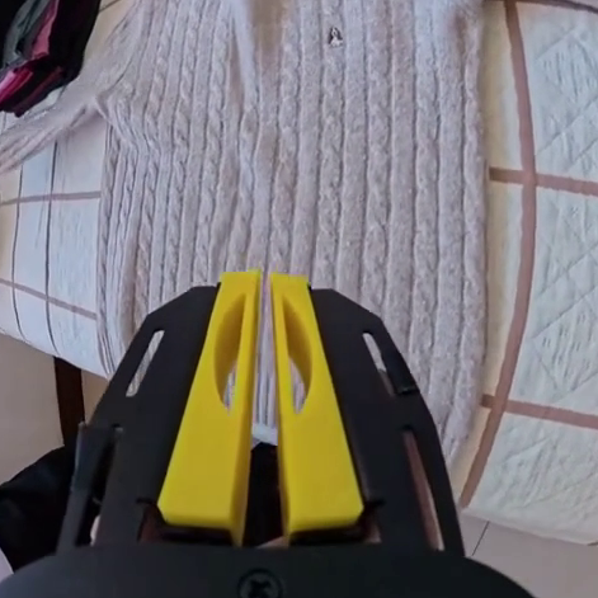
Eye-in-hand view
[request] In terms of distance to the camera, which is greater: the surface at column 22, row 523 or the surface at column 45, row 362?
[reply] surface at column 45, row 362
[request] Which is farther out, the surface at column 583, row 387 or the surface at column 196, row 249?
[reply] surface at column 196, row 249
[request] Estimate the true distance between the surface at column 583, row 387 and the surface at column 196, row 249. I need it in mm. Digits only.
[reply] 382
